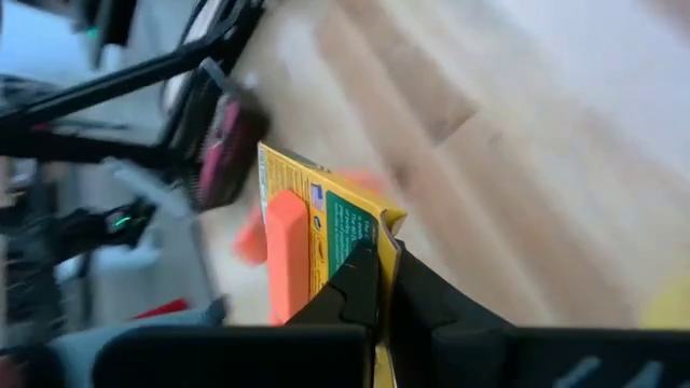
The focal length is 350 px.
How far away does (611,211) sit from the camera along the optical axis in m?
0.184

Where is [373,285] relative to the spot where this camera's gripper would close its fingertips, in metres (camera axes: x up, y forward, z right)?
(-0.001, -0.035, -0.005)

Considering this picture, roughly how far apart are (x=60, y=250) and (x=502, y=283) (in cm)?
71.3

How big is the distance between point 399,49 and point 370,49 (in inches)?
1.29

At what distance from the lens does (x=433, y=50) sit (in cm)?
26.2

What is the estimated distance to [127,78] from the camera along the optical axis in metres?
0.453

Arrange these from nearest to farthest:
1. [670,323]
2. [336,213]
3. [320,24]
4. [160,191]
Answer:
[336,213] → [670,323] → [320,24] → [160,191]

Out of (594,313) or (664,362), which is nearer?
(664,362)

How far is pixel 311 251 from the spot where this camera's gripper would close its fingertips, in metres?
0.037

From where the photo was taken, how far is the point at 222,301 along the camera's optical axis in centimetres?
46.7

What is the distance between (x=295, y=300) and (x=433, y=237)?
141 mm

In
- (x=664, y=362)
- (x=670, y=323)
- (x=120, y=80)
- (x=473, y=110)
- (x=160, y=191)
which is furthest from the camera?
(x=160, y=191)

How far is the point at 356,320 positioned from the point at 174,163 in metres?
0.579

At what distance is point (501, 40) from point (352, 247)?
19.3cm

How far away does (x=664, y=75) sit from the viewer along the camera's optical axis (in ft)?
0.563

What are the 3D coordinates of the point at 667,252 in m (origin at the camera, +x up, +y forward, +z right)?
(-0.028, 0.168, 0.156)

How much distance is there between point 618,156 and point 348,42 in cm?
23.4

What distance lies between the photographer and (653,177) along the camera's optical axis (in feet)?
0.567

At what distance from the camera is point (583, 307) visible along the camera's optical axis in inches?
7.50

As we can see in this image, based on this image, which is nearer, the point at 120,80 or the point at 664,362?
the point at 664,362

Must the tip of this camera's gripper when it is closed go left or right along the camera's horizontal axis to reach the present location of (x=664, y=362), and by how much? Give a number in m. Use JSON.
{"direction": "right", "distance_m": 0.021}

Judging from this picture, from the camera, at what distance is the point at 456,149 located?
0.246m

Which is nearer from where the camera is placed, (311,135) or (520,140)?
(520,140)

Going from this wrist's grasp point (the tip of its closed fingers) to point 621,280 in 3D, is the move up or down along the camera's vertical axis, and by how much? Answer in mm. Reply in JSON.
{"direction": "down", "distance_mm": 26}

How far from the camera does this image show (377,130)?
0.973ft

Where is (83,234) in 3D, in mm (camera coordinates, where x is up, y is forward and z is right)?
(-71, 629, -474)

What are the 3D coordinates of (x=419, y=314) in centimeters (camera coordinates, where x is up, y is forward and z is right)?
(-2.2, 6.4, 1.4)
